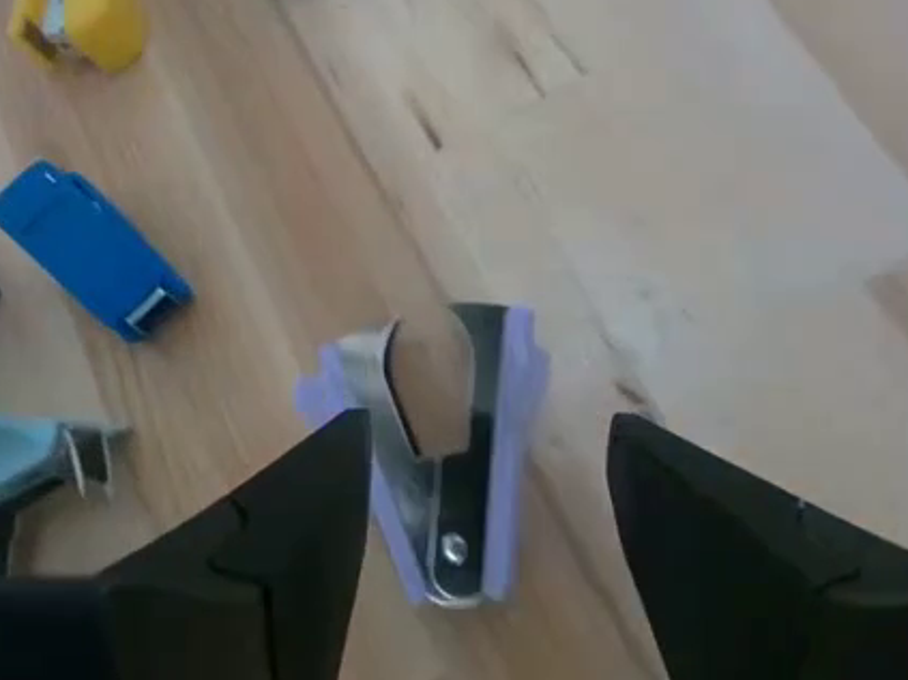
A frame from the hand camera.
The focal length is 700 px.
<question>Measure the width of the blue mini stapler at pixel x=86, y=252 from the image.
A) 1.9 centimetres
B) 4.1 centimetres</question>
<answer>A)</answer>
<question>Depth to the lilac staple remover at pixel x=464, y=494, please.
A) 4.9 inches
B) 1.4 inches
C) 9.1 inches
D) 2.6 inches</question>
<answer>A)</answer>
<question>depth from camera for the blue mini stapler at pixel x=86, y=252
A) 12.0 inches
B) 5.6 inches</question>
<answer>B)</answer>
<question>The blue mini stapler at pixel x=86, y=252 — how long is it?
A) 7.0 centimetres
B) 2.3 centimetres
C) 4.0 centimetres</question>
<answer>C)</answer>
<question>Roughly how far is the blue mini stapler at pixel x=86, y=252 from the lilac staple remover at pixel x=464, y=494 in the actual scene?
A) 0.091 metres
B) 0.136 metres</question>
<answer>A)</answer>
